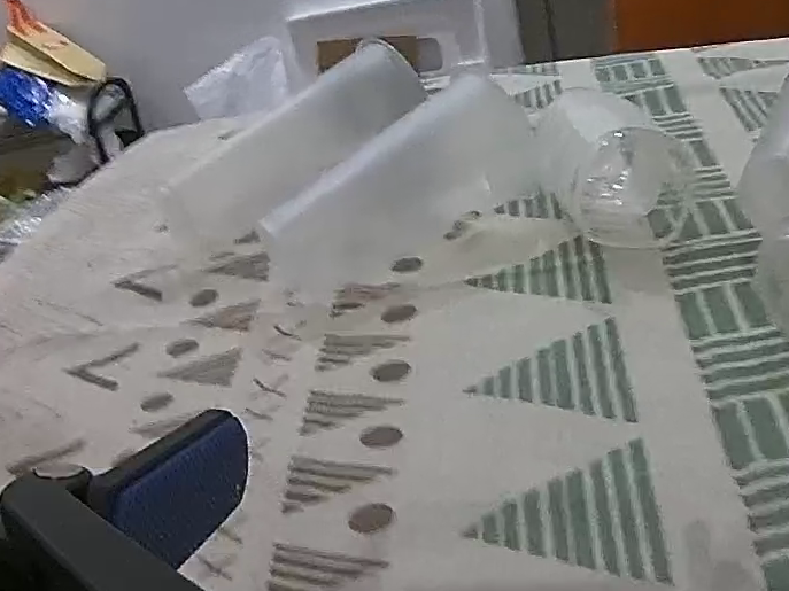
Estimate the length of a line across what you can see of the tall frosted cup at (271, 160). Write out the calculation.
True size ≈ 19.1 cm
Opposite edges: (171, 237), (403, 60)
Apparent size = √((403 - 171)² + (237 - 60)²) = 292 px
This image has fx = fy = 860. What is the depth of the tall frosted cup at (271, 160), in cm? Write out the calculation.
Distance from the camera = focal length × true size / apparent size = 860 × 19.1 / 292 = 56.3 cm
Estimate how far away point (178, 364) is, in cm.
42.5
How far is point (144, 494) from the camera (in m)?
0.099
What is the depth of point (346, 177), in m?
0.454
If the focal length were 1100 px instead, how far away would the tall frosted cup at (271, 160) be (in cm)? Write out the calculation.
Distance from the camera = focal length × true size / apparent size = 1100 × 19.1 / 292 = 72.0 cm
